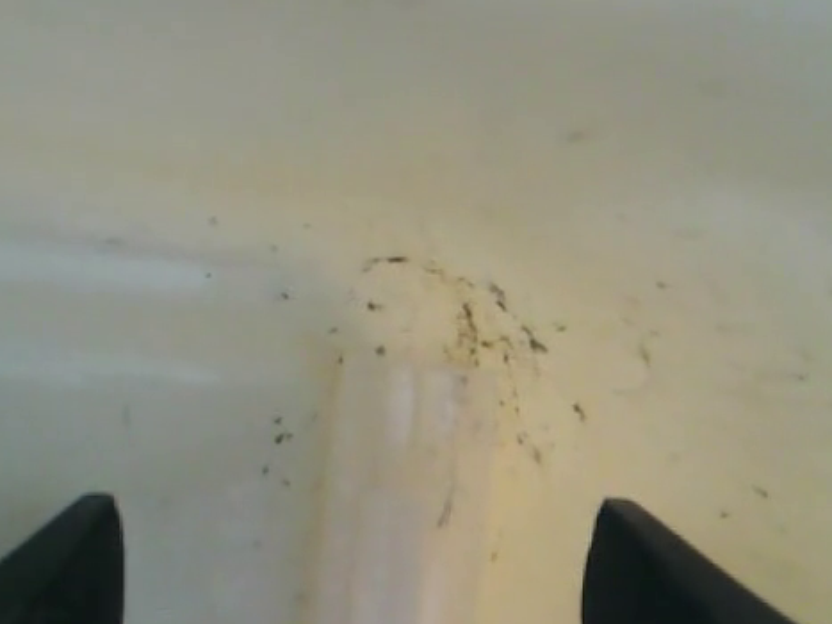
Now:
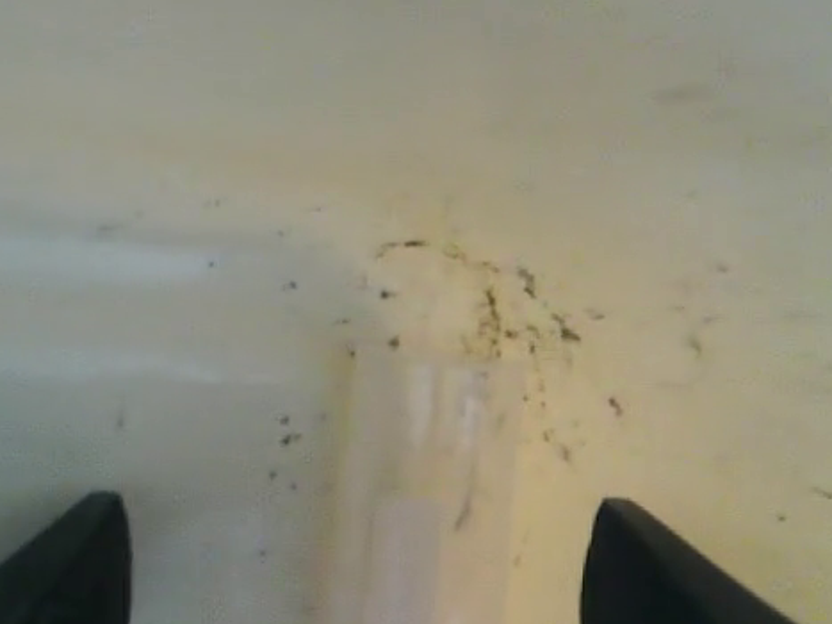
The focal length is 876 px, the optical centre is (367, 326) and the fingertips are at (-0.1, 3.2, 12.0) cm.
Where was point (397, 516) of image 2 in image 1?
[383, 512]
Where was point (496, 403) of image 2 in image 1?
[474, 408]
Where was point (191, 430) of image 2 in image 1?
[189, 428]
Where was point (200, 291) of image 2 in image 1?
[196, 300]
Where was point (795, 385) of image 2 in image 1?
[727, 390]
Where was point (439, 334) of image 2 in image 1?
[421, 343]
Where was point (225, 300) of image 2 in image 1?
[221, 308]
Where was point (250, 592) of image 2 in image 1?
[243, 582]
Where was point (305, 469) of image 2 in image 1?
[297, 466]
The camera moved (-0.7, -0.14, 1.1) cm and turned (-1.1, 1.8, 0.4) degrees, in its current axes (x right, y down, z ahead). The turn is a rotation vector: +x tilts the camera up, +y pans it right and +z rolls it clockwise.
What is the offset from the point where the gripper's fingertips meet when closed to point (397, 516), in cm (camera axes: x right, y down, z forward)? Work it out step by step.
In image 1: (383, 512)
Lens distortion: small
Without the rotation = (383, 512) rotated by (1.1, -1.8, -0.4) degrees = (357, 494)
Shift in x = 357 - 397 = -40 px
Pixels from centre = 357 - 367 = -10 px
Depth = (focal length × move right - pixels from centre × move ahead) / shift = (876 × (-0.7) - (-10) × 1.1) / (-40) = (-613.2 - (-11)) / (-40) = -602.2 / (-40) = 15.1 cm
Right of the camera = (x - centre x) × depth / focal length = (397 - 367) × 15.1 / 876 = 0.5 cm
Down from the camera = (y - centre y) × depth / focal length = (516 - 326) × 15.1 / 876 = 3.3 cm
Offset = (right, down, depth) - fingertips = (0.5, 3.3, 15.1) - (-0.1, 3.2, 12.0) = (0.6, 0.1, 3.1) cm
Between the fingers? no
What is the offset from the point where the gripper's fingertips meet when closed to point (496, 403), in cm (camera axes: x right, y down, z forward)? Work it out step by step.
In image 1: (474, 408)
Lens distortion: small
Without the rotation = (474, 408) rotated by (1.1, -1.8, -0.4) degrees = (447, 390)
Shift in x = 447 - 496 = -49 px
Pixels from centre = 447 - 367 = 80 px
Depth = (focal length × move right - pixels from centre × move ahead) / shift = (876 × (-0.7) - 80 × 1.1) / (-49) = (-613.2 - 88) / (-49) = -701.2 / (-49) = 14.3 cm
Right of the camera = (x - centre x) × depth / focal length = (496 - 367) × 14.3 / 876 = 2.1 cm
Down from the camera = (y - centre y) × depth / focal length = (403 - 326) × 14.3 / 876 = 1.3 cm
Offset = (right, down, depth) - fingertips = (2.1, 1.3, 14.3) - (-0.1, 3.2, 12.0) = (2.2, -1.9, 2.3) cm
Between the fingers? no
